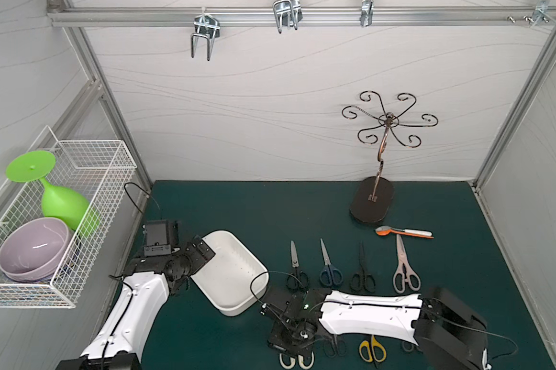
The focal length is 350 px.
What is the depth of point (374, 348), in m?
0.870
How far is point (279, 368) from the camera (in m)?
0.831
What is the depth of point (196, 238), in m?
0.822
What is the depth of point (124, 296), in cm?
54.0
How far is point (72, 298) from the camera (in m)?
0.598
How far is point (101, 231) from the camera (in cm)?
68.1
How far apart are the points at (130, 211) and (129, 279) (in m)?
0.688
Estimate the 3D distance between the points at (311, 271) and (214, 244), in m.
0.293
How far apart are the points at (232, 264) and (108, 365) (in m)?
0.605
